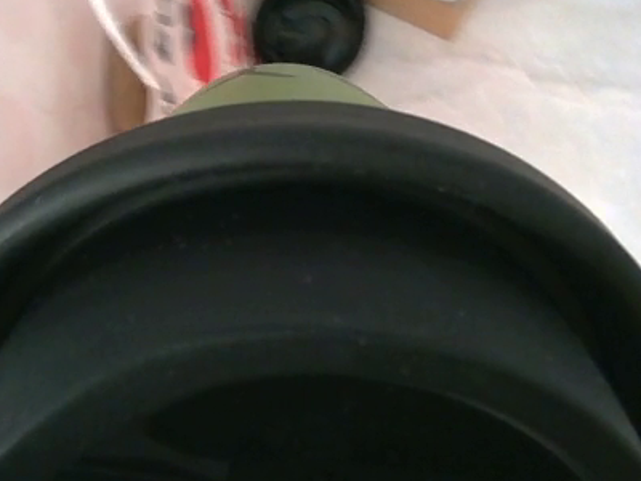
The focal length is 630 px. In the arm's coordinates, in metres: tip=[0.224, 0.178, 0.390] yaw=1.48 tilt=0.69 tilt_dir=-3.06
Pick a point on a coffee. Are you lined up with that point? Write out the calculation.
Coffee: at (286, 279)
Going straight down, the gripper lands at: (287, 420)
Error right in the image ~ 0.006 m
Error up in the image ~ 0.018 m
Image right, in the arm's axes = (cos(yaw), sin(yaw)) = (cos(1.48), sin(1.48)) = (0.091, 0.996)
Image up, in the arm's axes = (-sin(yaw), cos(yaw)) = (-0.996, 0.091)
Move = error right * image right + error up * image up = 0.006 * (0.091, 0.996) + 0.018 * (-0.996, 0.091) = (-0.017, 0.008) m
Target = tip + move = (0.224, 0.178) + (-0.017, 0.008) = (0.207, 0.186) m
Length of the move = sqrt((-0.017)**2 + 0.008**2) = 0.019 m
Lined up (within 0.02 m)? 0.019 < 0.02, so yes
